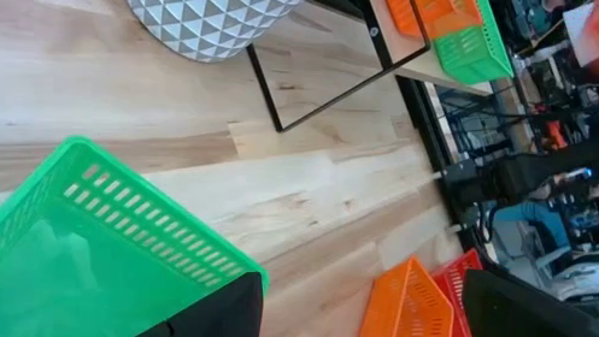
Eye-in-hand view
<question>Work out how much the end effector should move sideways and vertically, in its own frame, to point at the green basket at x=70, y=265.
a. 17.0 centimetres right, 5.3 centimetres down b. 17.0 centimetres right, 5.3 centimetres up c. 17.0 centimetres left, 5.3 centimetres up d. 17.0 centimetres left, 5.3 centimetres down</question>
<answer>d. 17.0 centimetres left, 5.3 centimetres down</answer>
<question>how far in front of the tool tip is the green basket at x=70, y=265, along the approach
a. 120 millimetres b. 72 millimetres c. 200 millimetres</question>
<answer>a. 120 millimetres</answer>
